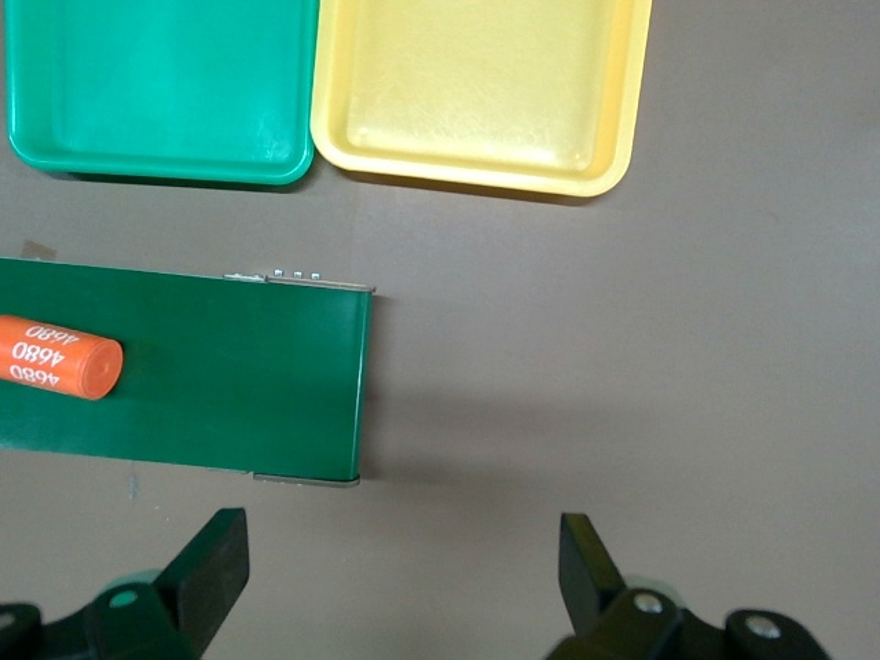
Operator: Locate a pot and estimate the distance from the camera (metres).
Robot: Not visible
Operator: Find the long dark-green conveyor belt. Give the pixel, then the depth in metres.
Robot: (208,373), 0.411 m
